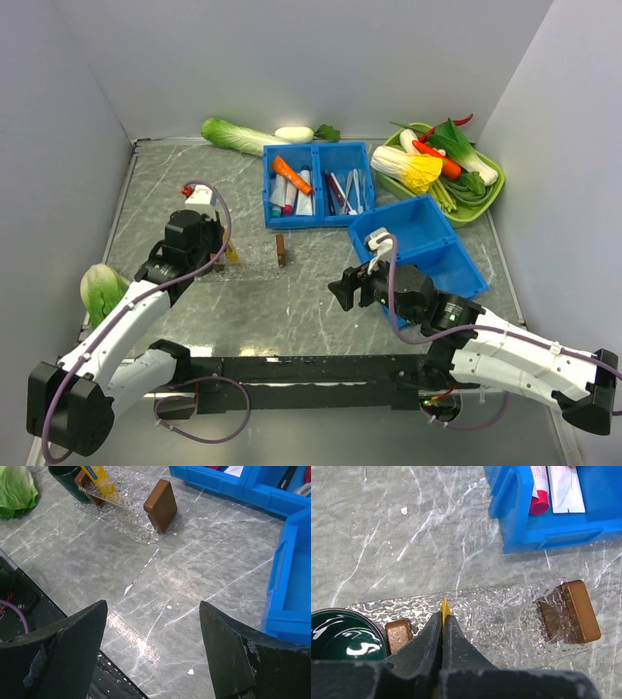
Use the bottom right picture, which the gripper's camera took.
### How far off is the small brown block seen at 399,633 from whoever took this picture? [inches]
About 8.3 in from the camera.

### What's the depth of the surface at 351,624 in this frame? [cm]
Maybe 24.9 cm.

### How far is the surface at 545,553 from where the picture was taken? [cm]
Roughly 34.6 cm.

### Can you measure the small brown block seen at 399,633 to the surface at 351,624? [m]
approx 0.069 m

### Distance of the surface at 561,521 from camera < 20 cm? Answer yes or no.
no

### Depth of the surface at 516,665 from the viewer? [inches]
Approximately 11.9 in.

